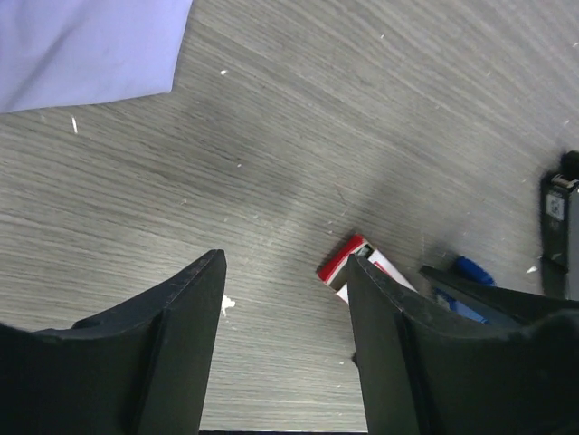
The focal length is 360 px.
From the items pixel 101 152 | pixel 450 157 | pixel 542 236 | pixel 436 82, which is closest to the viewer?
pixel 101 152

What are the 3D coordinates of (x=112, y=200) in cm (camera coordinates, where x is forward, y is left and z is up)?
(16.8, 8.4, 0.9)

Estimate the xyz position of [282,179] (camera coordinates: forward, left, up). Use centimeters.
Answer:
(19.7, 0.4, 2.2)

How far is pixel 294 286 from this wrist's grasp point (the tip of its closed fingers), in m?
0.081

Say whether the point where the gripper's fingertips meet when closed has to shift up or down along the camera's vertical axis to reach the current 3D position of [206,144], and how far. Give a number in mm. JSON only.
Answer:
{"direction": "up", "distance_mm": 54}

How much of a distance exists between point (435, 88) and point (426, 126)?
0.89 inches

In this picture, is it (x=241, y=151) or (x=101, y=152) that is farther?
(x=241, y=151)

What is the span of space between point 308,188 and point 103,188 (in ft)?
0.346

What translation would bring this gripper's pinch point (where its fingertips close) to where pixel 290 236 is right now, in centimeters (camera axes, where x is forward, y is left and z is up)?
(6.3, -0.3, 0.6)

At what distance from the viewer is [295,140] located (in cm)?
19.1

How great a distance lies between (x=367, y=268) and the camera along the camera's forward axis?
121mm

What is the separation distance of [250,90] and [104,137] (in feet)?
0.232

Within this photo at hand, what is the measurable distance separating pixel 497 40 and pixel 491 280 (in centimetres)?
15.8

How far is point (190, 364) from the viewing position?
9.9 cm

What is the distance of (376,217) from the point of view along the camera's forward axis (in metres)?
0.231

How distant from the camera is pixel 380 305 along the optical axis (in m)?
0.097

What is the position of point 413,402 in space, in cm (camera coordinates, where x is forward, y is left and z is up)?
(7.1, -2.5, -3.7)

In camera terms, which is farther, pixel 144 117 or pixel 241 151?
pixel 241 151

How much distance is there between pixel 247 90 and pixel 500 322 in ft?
0.644

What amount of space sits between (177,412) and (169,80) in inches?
5.01

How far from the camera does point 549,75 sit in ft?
0.793

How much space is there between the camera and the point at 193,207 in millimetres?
184

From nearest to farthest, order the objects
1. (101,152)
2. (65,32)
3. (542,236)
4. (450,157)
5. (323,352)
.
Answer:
(65,32), (101,152), (450,157), (323,352), (542,236)

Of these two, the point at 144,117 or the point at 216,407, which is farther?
the point at 216,407

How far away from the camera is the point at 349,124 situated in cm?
20.0

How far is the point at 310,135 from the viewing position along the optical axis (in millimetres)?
193

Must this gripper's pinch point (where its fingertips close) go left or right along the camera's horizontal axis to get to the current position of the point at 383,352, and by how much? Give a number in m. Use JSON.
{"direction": "right", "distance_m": 0.027}
